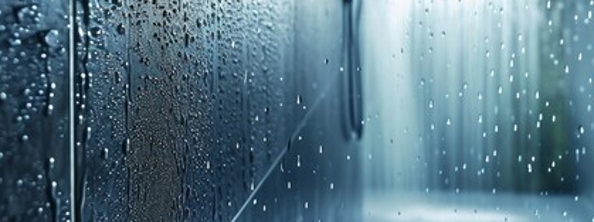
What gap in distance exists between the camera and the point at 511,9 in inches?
89.0

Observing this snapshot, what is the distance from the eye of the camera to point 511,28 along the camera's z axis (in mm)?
2260

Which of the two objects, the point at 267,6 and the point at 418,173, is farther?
the point at 418,173

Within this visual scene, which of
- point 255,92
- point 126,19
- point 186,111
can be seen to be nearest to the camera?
point 126,19

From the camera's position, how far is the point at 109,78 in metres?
0.56

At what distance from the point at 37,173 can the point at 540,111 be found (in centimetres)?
198

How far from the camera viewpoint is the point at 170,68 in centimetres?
73

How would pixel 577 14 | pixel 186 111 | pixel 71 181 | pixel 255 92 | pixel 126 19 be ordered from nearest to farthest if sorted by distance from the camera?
pixel 71 181 → pixel 126 19 → pixel 186 111 → pixel 255 92 → pixel 577 14

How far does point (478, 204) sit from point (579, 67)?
0.46 metres

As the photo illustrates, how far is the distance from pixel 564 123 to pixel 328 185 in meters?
0.74

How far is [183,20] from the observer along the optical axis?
2.54ft

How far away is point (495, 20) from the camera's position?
227cm

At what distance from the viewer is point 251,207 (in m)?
1.11

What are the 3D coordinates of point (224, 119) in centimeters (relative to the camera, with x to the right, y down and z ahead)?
(-8, 1, 94)

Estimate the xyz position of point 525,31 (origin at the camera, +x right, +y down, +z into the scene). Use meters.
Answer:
(0.60, -0.21, 2.25)

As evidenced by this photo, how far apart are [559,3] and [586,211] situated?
0.56 meters

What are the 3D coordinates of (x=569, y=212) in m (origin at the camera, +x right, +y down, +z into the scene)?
(0.73, 0.28, 2.28)

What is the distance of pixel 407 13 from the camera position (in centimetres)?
231

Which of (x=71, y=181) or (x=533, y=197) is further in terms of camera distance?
(x=533, y=197)

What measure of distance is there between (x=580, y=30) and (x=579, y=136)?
0.92 feet

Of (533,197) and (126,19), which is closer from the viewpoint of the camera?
(126,19)

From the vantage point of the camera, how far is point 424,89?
233 cm

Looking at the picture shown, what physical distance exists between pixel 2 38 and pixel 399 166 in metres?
2.01
